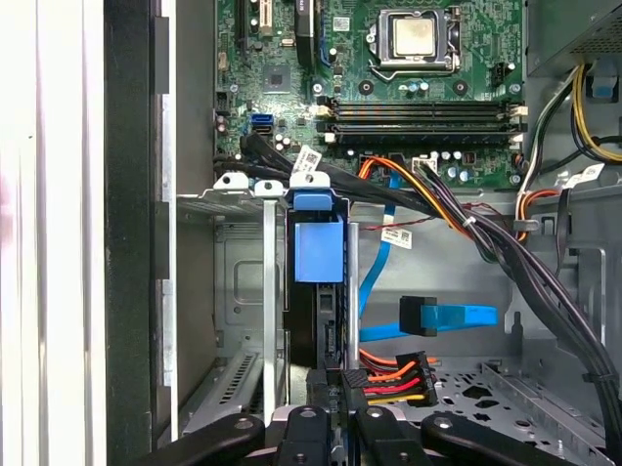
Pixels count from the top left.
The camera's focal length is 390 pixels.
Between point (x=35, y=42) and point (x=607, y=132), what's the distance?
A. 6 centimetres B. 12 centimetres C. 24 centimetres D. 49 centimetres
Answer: D. 49 centimetres
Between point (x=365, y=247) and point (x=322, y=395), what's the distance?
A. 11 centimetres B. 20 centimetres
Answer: B. 20 centimetres
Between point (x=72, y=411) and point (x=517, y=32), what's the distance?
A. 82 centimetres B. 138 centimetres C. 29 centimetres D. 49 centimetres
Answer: D. 49 centimetres
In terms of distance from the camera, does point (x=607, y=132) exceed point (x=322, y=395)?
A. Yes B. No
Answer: A. Yes
